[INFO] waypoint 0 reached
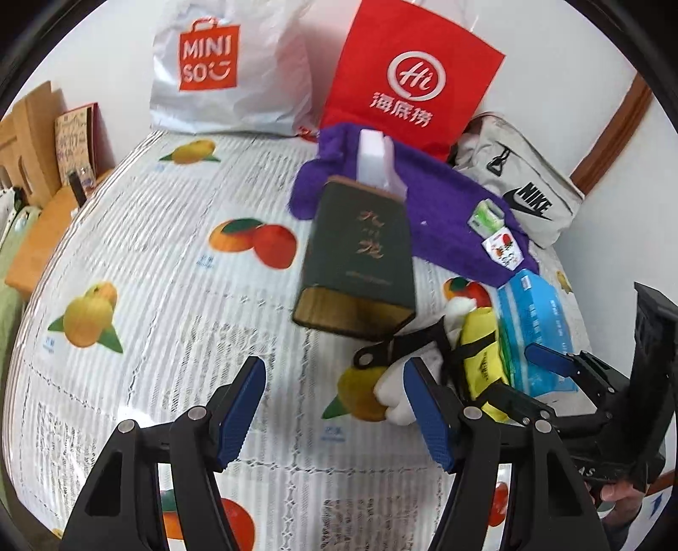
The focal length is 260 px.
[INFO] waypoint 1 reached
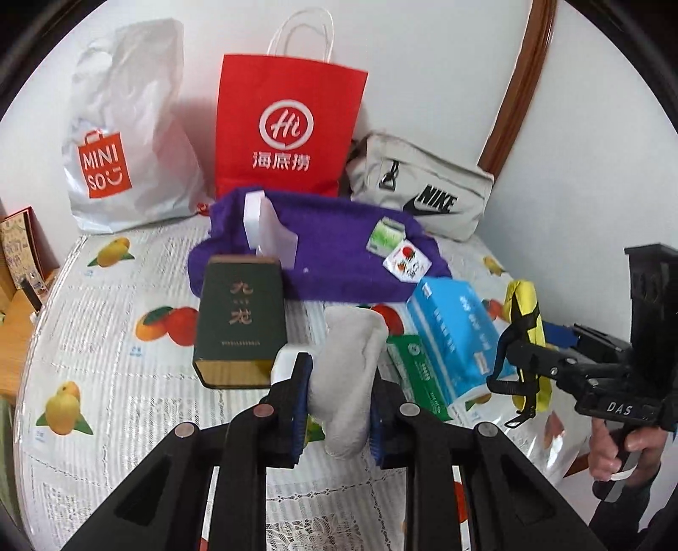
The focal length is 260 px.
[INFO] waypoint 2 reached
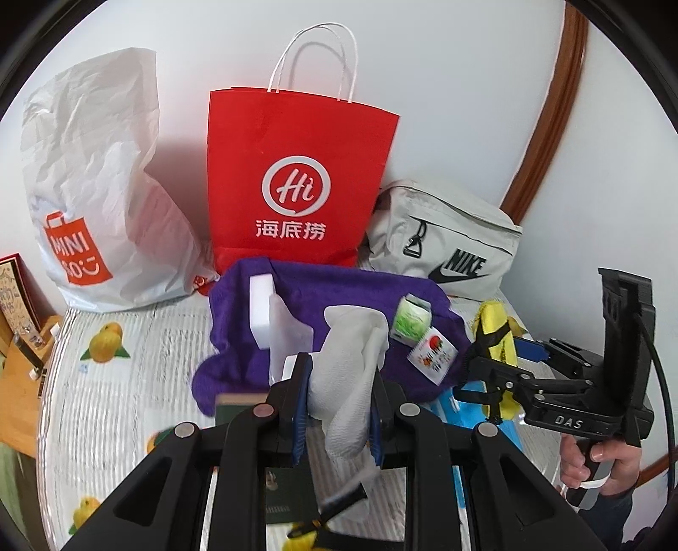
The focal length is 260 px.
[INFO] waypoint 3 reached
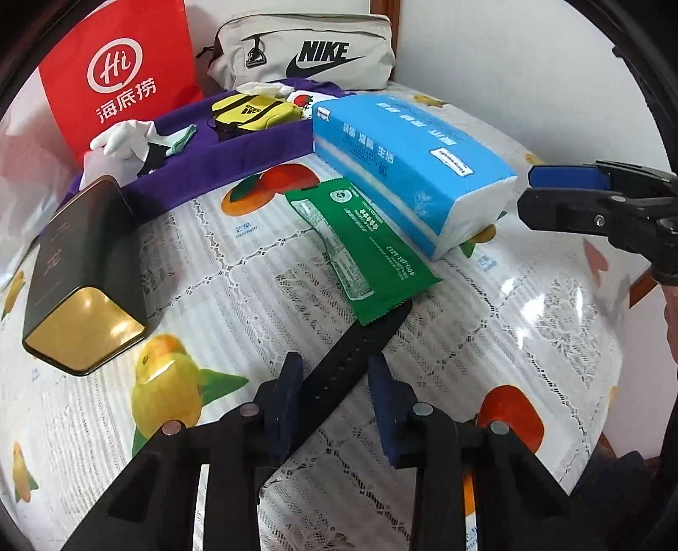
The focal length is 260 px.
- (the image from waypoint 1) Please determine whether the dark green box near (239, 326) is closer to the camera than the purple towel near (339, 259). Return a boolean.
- True
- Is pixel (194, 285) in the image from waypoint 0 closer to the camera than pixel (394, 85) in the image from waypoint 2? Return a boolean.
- True
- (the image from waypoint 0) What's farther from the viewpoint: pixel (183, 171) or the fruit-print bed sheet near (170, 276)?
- Pixel (183, 171).
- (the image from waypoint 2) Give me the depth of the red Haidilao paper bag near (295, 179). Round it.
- Around 12 inches.
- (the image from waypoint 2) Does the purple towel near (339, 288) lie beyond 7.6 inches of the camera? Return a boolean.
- True
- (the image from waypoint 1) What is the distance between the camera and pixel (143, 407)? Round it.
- Around 7 inches.
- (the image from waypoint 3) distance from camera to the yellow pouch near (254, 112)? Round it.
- Around 9 inches.
